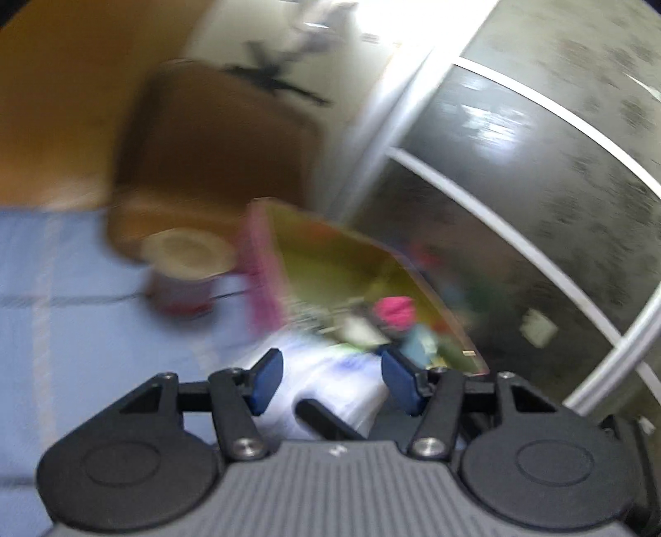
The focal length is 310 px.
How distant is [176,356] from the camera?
0.238 meters

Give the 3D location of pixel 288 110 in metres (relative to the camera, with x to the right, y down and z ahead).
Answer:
(-0.088, -0.298, 0.472)

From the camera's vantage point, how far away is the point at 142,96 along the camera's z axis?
30.8 centimetres

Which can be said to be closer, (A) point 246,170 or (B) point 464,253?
(A) point 246,170

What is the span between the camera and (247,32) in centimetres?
33.9

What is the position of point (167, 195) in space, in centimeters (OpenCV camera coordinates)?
(-26.0, -13.2, 40.3)

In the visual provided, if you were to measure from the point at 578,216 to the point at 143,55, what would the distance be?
0.735m

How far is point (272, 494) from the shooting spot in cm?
4.6

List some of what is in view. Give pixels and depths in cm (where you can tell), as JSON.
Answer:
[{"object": "blue tablecloth", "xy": [83, 310], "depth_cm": 20.8}, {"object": "glass door", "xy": [517, 186]}, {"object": "paper cup", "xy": [186, 269], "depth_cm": 26.1}, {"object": "pack", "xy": [331, 384]}]

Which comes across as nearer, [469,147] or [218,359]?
[218,359]

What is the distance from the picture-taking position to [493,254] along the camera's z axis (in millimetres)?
528

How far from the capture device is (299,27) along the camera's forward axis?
1.173 ft

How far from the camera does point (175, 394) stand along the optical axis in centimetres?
7.9

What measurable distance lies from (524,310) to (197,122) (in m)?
0.632

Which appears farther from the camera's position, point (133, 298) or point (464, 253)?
point (464, 253)

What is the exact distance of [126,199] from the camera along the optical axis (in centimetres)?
35.9

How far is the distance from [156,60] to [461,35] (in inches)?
24.70

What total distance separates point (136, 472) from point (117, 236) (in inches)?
14.51
